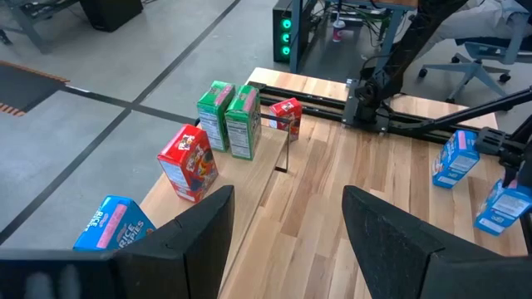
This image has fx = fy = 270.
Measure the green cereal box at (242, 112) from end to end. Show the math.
Actual span: about 13.6 cm
Edge pixels: (241, 85), (244, 158)
Apparent span = sqrt((244 - 241)^2 + (158 - 85)^2) = 73 px
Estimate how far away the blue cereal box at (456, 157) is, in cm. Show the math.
Actual span: about 14.0 cm
Edge pixels: (435, 184), (475, 134)
Apparent span = sqrt((475 - 435)^2 + (184 - 134)^2) = 64 px
Distance from the camera = focal length * actual span / apparent span = 270 * 14.0 / 64 = 59.1 cm
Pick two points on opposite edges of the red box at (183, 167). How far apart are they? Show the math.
Actual span: about 8.3 cm
Edge pixels: (167, 176), (212, 152)
Apparent span = sqrt((212 - 167)^2 + (176 - 152)^2) = 51 px
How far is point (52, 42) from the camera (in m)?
2.79
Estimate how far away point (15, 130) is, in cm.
197.2
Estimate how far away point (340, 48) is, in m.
2.48
